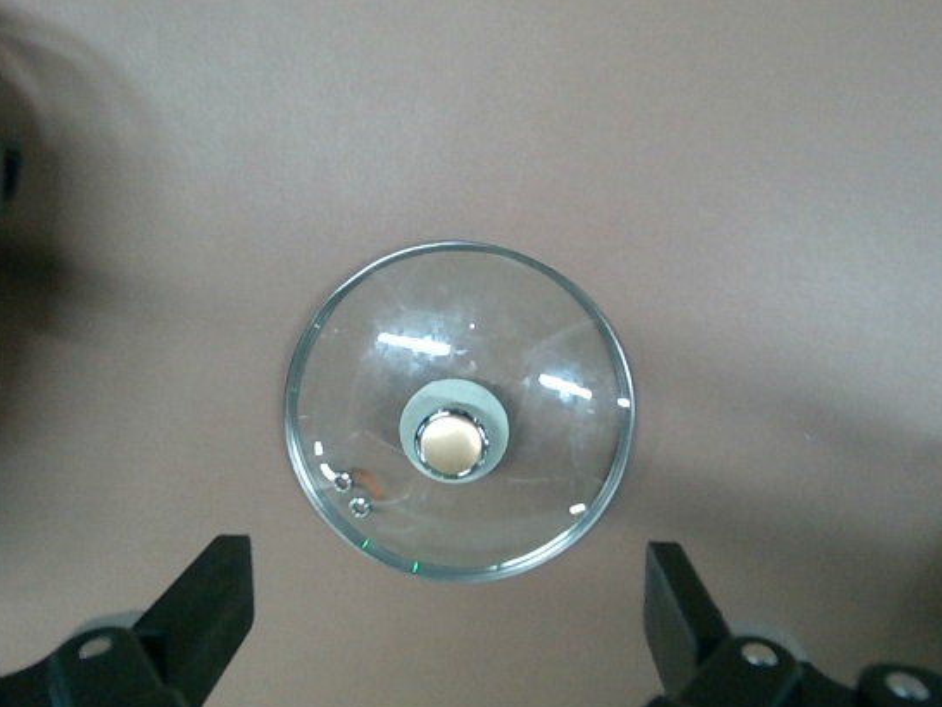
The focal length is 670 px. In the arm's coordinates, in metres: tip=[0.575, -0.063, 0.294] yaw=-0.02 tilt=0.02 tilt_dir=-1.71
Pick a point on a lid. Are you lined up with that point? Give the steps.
Lid: pixel (461, 411)
Going straight down, the gripper lands at: (478, 371)
Error right in the image ≈ -0.010 m
Error up in the image ≈ -0.017 m
Image right, in the arm's axes = (cos(yaw), sin(yaw)) = (cos(-0.02), sin(-0.02)) = (1.000, -0.020)
Image up, in the arm's axes = (-sin(yaw), cos(yaw)) = (0.020, 1.000)
Move = error right × image right + error up × image up = -0.010 × (1.000, -0.020) + (-0.017) × (0.020, 1.000) = (-0.010, -0.017) m
New position = tip + move = (0.575, -0.063) + (-0.010, -0.017) = (0.565, -0.080) m
Distance to move = √((-0.010)² + (-0.017)²) = 0.01972 m
Lined up (within 0.02 m)? 0.01972 < 0.02, so yes
